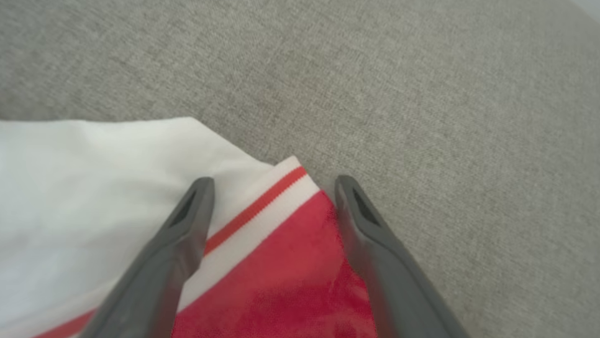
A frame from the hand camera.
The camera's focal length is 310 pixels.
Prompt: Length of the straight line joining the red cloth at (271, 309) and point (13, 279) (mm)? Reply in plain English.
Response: The red cloth at (271, 309) and point (13, 279) are 79 millimeters apart.

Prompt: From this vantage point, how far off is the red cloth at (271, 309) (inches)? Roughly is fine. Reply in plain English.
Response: The red cloth at (271, 309) sits 4 inches from the camera.

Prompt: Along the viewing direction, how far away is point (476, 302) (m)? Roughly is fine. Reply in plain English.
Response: The estimated depth of point (476, 302) from the camera is 0.11 meters.

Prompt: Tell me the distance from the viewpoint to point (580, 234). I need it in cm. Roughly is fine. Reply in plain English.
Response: The depth of point (580, 234) is 13 centimeters.

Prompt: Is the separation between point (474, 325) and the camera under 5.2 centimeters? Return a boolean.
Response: false

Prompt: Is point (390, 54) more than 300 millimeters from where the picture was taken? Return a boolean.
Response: false

